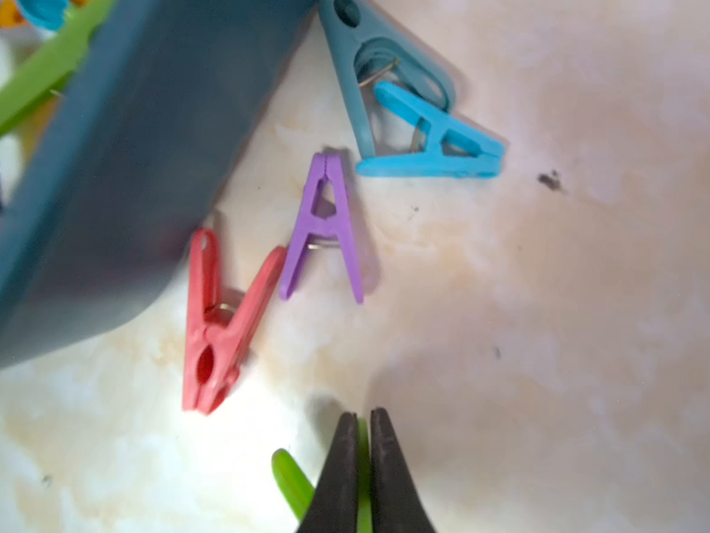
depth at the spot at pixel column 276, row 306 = 11 centimeters
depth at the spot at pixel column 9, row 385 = 12 centimeters
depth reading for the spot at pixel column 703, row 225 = 10 centimeters
